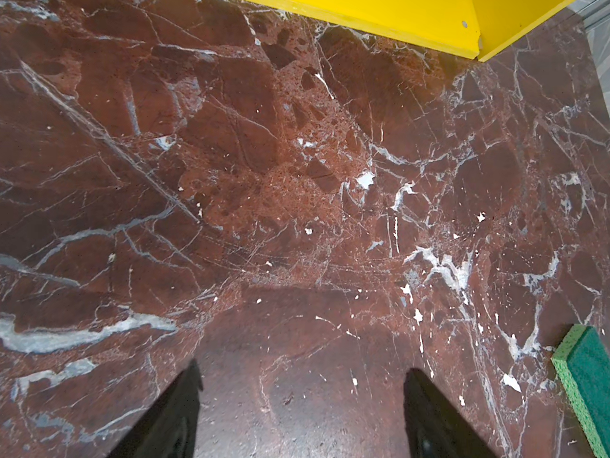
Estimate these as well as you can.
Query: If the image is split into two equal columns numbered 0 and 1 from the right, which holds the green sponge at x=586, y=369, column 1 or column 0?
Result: Column 0
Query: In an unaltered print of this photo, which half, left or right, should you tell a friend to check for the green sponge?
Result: Right
